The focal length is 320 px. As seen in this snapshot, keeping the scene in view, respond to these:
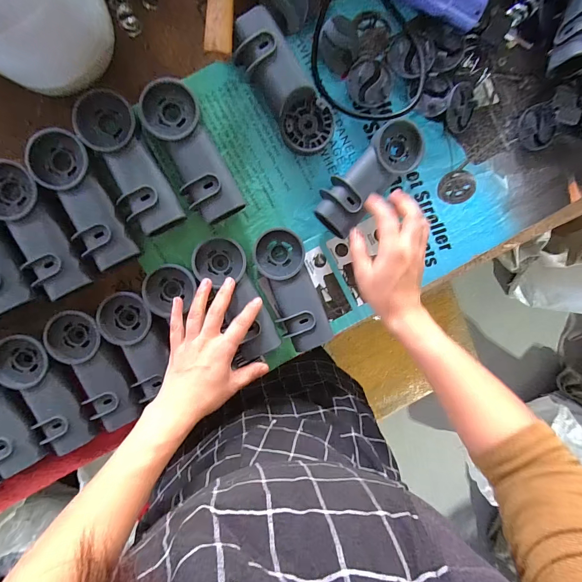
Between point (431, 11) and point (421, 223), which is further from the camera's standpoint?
point (431, 11)

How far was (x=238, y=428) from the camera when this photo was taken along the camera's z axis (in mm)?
414

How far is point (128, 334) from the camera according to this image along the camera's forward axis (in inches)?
16.24

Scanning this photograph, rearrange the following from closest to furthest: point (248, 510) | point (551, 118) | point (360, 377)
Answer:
point (248, 510)
point (551, 118)
point (360, 377)

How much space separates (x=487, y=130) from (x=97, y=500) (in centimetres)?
62.4

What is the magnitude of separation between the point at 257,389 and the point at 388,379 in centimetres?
37.0

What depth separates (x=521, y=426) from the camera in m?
0.296

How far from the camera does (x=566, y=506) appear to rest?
0.774ft

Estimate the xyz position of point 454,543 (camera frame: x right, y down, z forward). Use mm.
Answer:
(104, 162, 205)

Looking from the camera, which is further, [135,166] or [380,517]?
[135,166]

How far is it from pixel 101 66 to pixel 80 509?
0.461 meters

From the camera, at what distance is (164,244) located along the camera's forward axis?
0.423m

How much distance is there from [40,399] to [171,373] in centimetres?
19.8

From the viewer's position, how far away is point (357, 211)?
403 millimetres

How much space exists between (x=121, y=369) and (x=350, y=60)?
0.485 metres

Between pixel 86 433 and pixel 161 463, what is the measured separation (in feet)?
0.606

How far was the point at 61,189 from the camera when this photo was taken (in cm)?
37.0

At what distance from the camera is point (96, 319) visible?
0.402 metres

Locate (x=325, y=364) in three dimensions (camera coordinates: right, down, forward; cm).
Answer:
(6.6, 14.2, 61.8)

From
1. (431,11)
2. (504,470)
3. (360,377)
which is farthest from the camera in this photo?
(360,377)

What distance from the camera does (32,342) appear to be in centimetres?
39.6

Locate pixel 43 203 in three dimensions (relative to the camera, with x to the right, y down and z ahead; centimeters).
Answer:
(-29.0, -10.2, 37.5)

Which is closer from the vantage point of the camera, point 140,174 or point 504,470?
point 504,470
